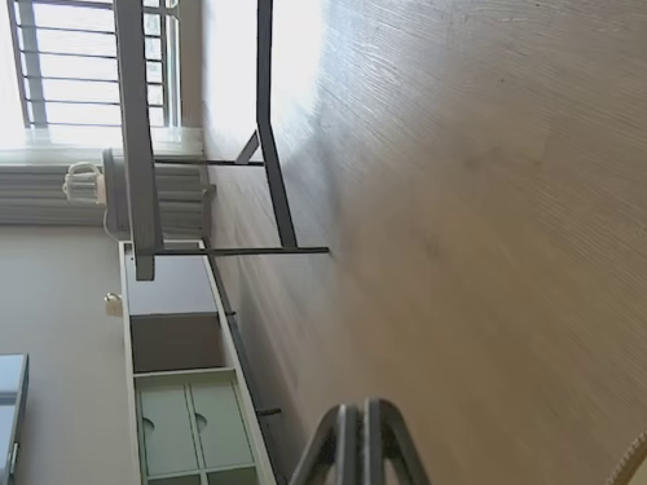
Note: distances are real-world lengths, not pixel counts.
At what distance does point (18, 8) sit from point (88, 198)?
0.97 metres

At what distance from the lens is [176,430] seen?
1.76m

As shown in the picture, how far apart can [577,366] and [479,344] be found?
212 millimetres

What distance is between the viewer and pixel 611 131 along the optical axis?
25.31 inches

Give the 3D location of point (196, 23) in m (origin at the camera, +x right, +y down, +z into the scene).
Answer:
(-0.609, -1.054, 3.258)

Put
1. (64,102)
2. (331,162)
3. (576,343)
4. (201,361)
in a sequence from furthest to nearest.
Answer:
(64,102) → (201,361) → (331,162) → (576,343)

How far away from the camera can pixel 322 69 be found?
156.9 cm

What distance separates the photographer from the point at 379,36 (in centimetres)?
123.0

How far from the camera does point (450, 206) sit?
3.186 ft

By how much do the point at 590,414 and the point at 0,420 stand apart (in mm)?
1816

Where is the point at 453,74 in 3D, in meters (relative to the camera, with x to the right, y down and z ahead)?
(0.194, -0.246, 0.962)

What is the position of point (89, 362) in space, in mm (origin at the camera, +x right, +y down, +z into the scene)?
(-852, 443, 2348)

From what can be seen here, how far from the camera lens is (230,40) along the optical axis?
8.561ft

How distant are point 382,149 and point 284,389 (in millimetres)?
1066

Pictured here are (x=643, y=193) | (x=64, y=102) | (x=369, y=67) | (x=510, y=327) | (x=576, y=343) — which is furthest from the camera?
(x=64, y=102)

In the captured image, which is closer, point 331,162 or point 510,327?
point 510,327

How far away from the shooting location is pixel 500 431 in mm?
839

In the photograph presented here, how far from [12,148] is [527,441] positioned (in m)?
3.08

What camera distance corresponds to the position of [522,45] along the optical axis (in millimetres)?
796

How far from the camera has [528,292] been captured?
2.541 feet

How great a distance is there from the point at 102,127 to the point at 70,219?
19.68 inches

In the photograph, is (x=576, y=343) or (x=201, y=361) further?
(x=201, y=361)
